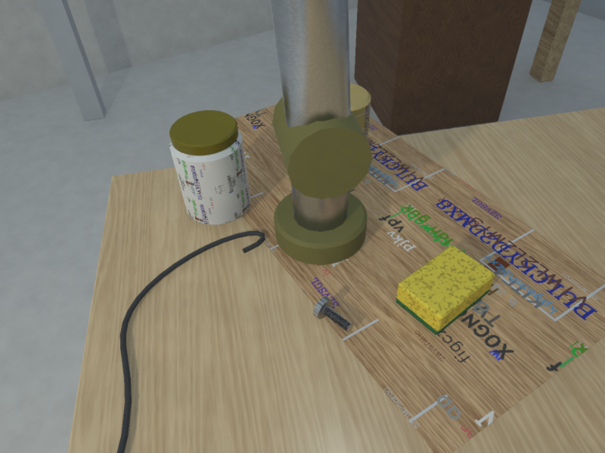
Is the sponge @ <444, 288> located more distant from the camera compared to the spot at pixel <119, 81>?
nope
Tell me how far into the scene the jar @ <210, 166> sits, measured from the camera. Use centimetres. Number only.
54.0
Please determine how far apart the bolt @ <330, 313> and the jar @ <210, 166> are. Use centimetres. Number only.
21.4
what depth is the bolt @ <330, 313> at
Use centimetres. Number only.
48.4
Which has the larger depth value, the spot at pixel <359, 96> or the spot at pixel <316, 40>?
spot at pixel <359, 96>
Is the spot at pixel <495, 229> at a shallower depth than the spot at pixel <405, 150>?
yep
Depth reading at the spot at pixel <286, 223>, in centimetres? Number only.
55.6
